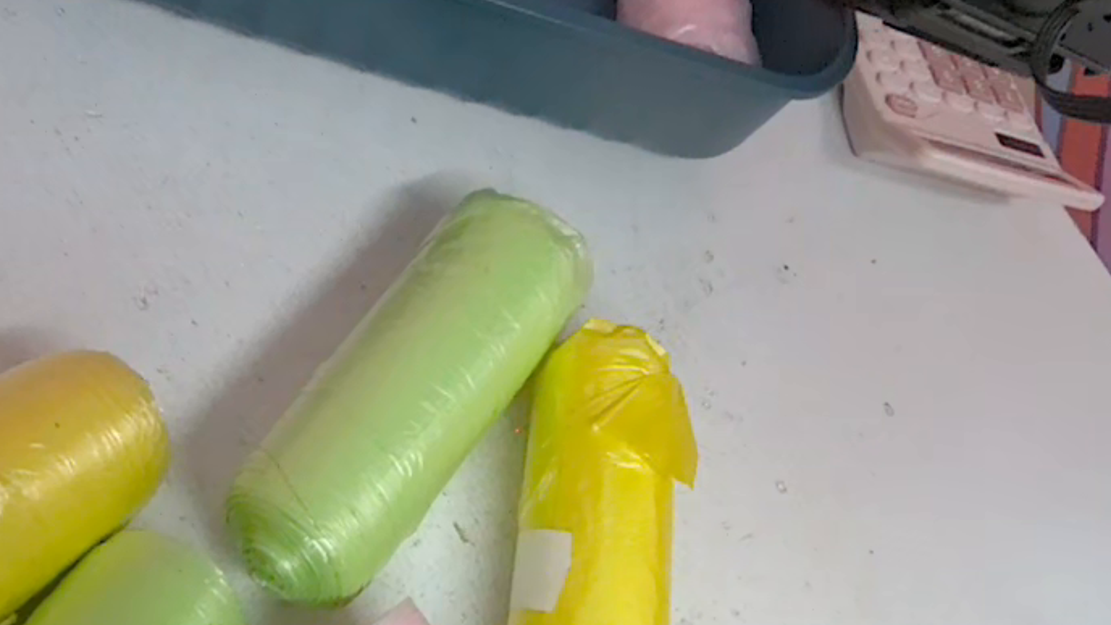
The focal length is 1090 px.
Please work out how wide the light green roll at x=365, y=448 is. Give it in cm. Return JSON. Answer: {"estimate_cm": 4.8}
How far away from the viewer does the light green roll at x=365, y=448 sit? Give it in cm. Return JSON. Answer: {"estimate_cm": 30.4}
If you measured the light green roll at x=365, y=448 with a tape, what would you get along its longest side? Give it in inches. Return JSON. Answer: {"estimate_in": 5.8}
